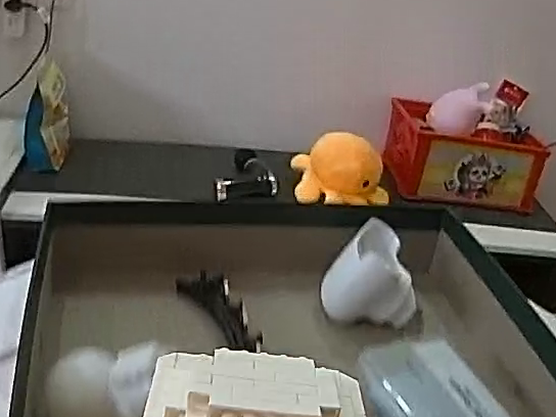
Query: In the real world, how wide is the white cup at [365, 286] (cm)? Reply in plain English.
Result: Just about 5.1 cm.
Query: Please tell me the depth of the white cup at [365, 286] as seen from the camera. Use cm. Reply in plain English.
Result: The camera is 37.6 cm from the white cup at [365, 286].
